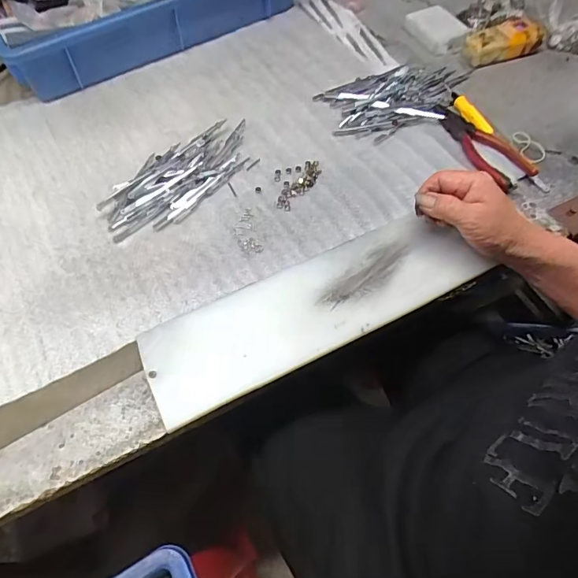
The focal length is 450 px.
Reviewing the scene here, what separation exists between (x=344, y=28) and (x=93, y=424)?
593 mm

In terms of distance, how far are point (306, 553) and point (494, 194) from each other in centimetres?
35.3

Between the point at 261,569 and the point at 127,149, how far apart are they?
0.767 meters

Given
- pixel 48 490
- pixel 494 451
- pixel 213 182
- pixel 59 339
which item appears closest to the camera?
pixel 494 451

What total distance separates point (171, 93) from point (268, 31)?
177mm

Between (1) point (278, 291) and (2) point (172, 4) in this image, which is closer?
(1) point (278, 291)

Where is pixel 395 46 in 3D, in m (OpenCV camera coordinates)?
(0.146, -0.331, 0.609)

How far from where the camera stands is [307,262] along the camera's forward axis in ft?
1.431

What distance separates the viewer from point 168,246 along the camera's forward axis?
0.456m

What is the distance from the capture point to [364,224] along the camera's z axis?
0.459 m

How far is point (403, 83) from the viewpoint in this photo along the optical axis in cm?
54.5

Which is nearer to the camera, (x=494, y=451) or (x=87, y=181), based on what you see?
(x=494, y=451)

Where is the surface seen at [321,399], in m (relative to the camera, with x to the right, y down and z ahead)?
(0.036, 0.121, 0.487)

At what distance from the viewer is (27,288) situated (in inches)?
16.83

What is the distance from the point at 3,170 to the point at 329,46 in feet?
1.429

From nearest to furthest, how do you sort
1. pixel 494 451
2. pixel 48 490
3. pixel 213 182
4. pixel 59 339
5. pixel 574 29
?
pixel 494 451
pixel 48 490
pixel 59 339
pixel 213 182
pixel 574 29

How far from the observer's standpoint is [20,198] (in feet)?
1.592

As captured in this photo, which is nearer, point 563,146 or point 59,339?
point 59,339

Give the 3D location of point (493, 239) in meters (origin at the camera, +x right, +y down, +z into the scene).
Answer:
(0.176, -0.042, 0.383)

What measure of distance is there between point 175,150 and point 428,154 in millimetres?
288

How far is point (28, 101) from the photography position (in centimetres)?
56.2

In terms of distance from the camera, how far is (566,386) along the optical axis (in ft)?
0.856

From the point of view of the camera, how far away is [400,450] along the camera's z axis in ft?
1.362
